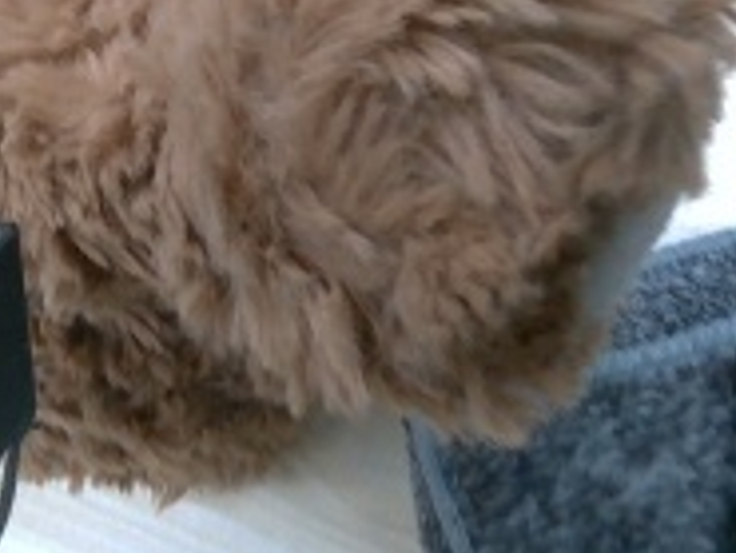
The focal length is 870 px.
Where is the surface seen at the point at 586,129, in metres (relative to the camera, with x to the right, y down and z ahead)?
(0.025, -0.017, 0.102)

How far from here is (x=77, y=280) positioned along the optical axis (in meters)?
0.14

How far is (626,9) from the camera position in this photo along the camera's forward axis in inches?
3.87

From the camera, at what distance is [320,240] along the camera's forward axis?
0.11 m

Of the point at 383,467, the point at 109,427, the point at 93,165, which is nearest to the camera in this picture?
the point at 93,165

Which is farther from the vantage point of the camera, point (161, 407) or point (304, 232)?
point (161, 407)

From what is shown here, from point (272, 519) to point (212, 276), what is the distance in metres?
0.10

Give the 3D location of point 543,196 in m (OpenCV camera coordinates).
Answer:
(0.021, -0.010, 0.104)

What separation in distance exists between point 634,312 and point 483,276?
9.5 centimetres

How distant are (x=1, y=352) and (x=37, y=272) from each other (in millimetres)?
59

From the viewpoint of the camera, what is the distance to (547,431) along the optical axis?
0.18 metres

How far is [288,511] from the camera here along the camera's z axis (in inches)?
8.11

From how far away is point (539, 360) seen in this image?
114mm

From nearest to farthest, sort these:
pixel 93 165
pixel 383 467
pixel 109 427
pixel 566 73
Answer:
1. pixel 566 73
2. pixel 93 165
3. pixel 109 427
4. pixel 383 467

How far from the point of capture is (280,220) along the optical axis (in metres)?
0.11

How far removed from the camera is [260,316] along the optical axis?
0.12 m

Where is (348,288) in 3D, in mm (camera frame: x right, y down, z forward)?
(-3, 1, 112)

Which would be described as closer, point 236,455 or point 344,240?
point 344,240

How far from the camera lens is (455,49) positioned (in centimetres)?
10.0

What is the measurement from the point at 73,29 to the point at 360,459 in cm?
11.8

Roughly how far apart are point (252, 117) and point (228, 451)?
0.296 feet
